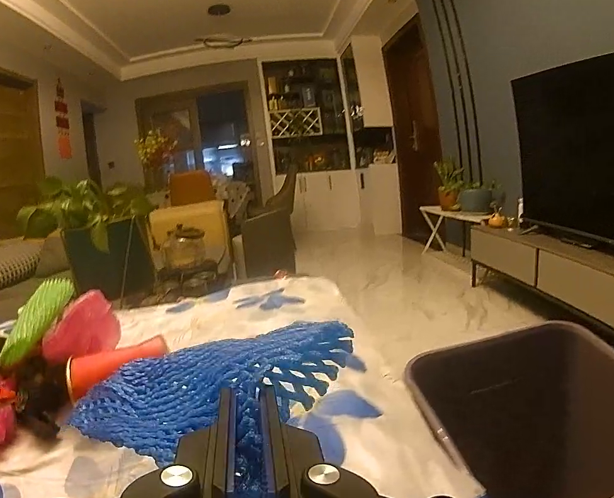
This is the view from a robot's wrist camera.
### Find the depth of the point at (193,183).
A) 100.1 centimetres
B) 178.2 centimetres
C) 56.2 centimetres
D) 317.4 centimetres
D

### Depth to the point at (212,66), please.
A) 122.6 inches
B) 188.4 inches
B

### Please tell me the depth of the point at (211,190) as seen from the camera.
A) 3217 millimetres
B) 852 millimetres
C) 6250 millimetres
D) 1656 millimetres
A

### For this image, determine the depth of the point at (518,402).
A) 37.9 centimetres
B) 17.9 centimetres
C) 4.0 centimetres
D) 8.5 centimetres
A

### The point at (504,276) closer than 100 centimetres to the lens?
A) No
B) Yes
A

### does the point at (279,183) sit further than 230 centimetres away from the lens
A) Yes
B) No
A

